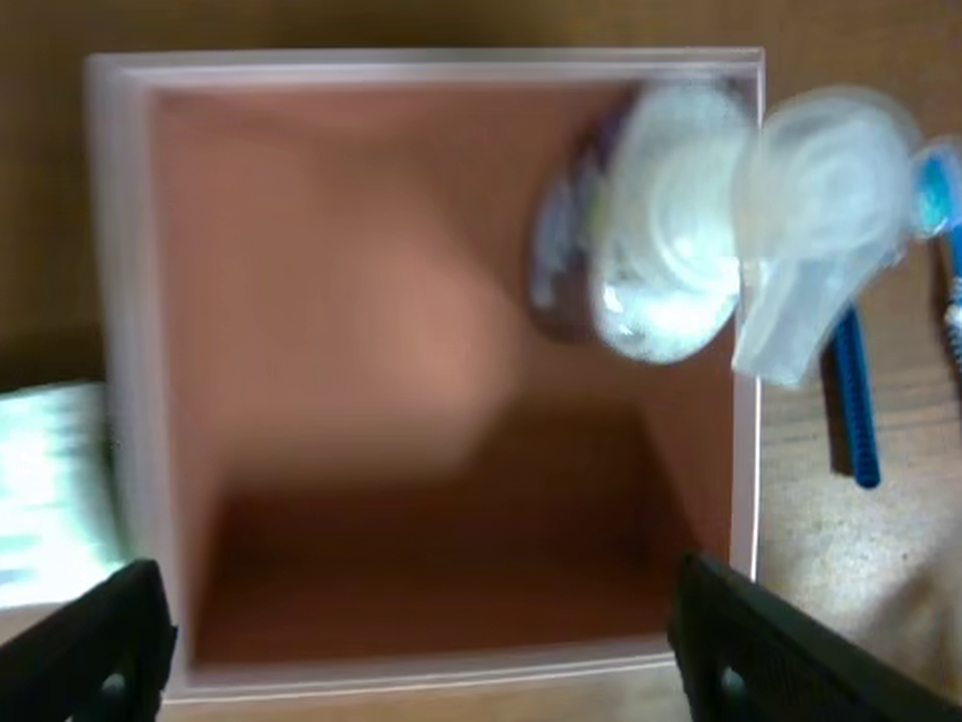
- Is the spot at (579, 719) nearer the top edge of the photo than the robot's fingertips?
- No.
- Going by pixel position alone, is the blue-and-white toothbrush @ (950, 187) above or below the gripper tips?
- The blue-and-white toothbrush @ (950, 187) appears above the gripper tips in the image.
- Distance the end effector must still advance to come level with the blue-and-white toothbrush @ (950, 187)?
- About 0.237 metres.
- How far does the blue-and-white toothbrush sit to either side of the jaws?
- Close to 0.243 metres right.
